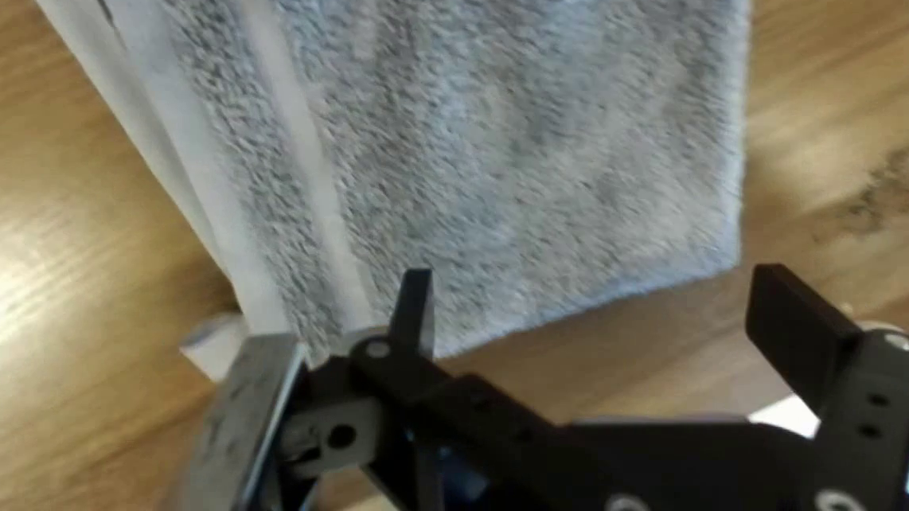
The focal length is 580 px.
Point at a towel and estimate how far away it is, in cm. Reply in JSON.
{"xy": [448, 103], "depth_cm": 17.6}
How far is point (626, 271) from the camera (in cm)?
22.3
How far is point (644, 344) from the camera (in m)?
0.248
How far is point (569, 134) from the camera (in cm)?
19.1
